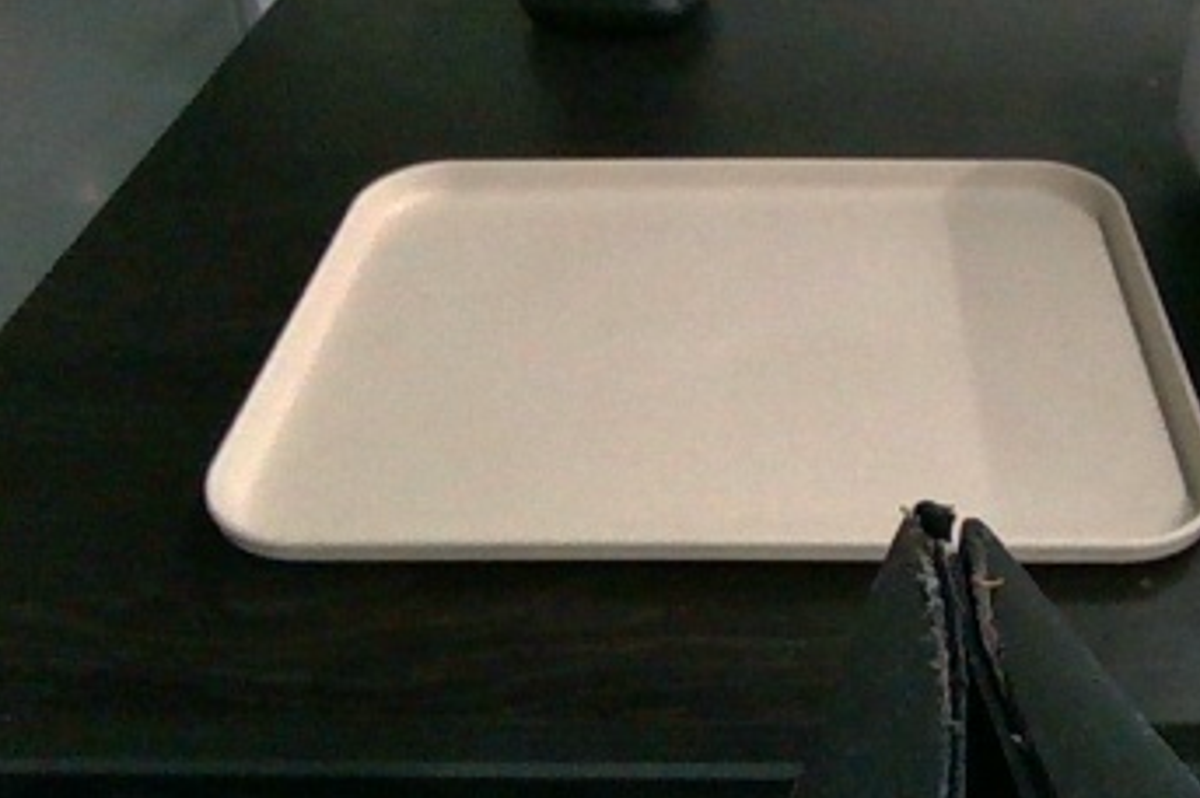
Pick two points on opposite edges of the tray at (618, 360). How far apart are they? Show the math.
Actual size ≈ 30.0 cm
Edge pixels: (271, 360), (1180, 360)
Size in pixels = 1180 - 271 = 909 px
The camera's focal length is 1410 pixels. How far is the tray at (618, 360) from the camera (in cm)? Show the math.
Distance = focal length * actual size / size in pixels = 1410 * 30.0 / 909 = 46.5 cm
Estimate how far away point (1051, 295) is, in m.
0.512
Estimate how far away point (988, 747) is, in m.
0.083
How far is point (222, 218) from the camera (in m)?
0.567
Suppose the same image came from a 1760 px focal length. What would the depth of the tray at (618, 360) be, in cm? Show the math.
Distance = focal length * actual size / size in pixels = 1760 * 30.0 / 909 = 58.1 cm
